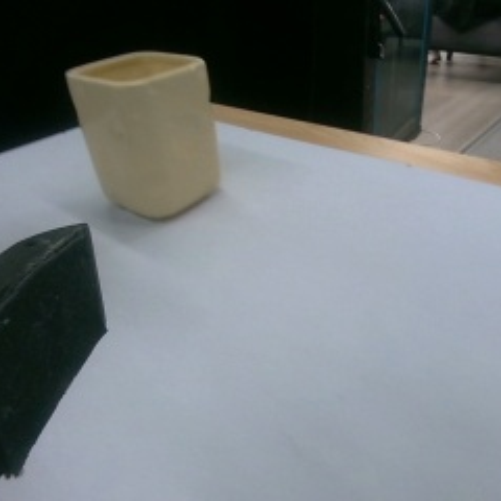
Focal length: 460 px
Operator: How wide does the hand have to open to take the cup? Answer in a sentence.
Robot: My estimate is 101 millimeters.
